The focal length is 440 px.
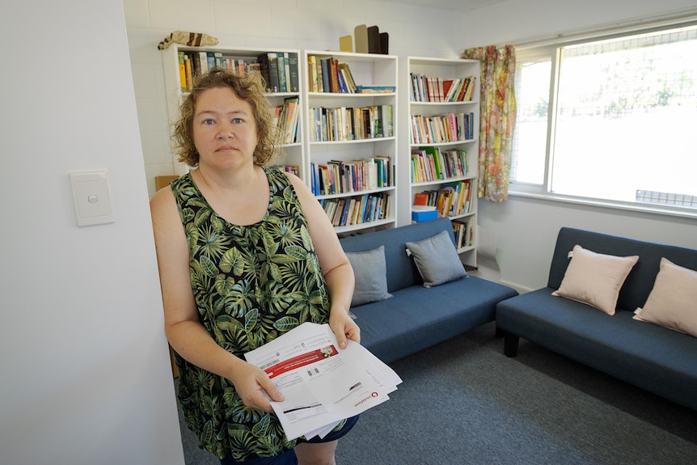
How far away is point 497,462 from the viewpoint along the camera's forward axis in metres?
2.05

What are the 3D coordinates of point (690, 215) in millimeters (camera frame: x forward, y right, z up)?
(2951, 2282, 113)

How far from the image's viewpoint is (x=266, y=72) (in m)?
2.90

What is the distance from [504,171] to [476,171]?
0.30 m

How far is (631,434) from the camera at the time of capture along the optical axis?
7.29ft

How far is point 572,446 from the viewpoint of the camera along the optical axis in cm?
214

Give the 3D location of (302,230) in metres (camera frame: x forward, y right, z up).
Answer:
(1.21, -0.13, 0.00)

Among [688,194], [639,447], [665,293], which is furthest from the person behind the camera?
[688,194]

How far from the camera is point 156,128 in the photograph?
2793mm

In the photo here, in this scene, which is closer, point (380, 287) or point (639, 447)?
point (639, 447)

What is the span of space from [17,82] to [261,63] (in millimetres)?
2287

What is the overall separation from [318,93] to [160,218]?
227 centimetres

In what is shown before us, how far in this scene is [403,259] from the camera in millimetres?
3318

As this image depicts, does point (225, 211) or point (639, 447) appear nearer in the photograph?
point (225, 211)

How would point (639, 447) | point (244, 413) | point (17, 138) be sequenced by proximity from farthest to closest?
point (639, 447) > point (244, 413) > point (17, 138)

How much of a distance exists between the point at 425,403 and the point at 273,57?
2.33 m

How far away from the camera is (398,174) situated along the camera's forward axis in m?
3.75

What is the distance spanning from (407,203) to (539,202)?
1.17m

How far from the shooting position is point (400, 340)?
2.60 metres

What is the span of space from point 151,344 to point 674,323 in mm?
2697

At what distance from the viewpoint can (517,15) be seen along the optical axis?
3.77m

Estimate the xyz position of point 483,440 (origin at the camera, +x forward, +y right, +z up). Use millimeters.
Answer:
(2207, 677, -1038)

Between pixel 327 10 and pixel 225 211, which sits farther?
pixel 327 10
